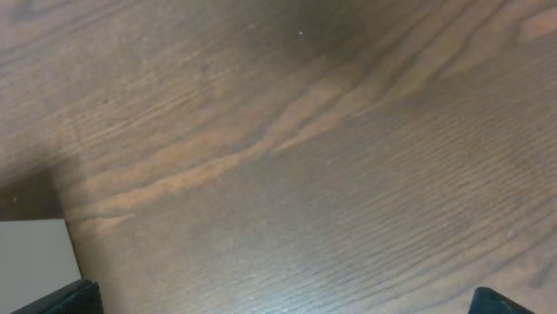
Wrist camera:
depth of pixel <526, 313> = 7.5 centimeters.
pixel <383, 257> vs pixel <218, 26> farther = Pixel <218, 26>.
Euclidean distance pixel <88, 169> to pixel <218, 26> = 18.3 centimeters.
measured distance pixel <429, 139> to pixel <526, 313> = 25.8 centimeters.
